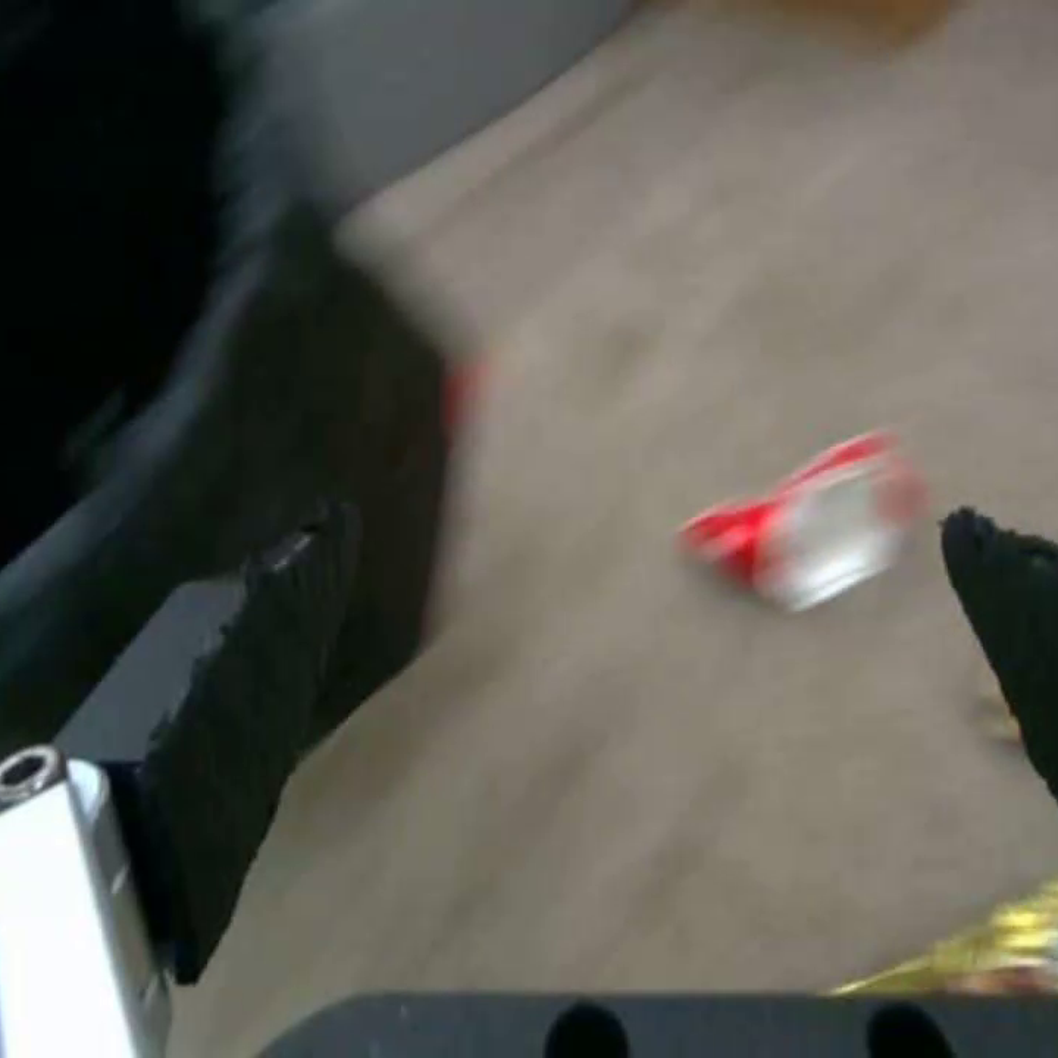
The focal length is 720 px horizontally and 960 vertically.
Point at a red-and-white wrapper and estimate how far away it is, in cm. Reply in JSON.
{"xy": [808, 520], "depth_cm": 52.8}
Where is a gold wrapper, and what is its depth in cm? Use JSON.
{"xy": [1023, 941], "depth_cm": 38.7}
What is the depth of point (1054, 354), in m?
0.64
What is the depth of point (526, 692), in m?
0.51
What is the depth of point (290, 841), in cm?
47.2
